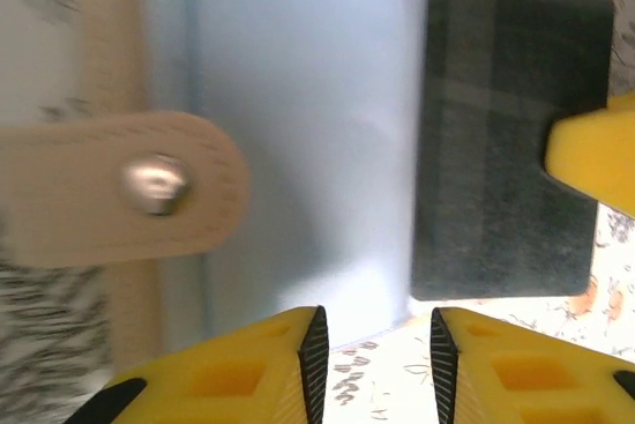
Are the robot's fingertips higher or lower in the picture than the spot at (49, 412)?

higher

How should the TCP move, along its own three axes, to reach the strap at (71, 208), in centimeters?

left by 5.9 / up by 2.7 / forward by 0.3

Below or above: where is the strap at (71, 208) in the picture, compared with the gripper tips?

above

